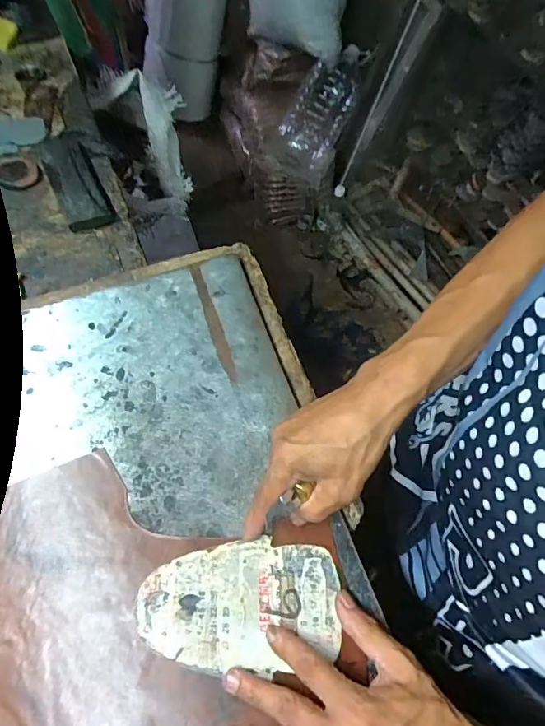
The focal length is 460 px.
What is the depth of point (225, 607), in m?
0.352
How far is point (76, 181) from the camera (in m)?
0.571
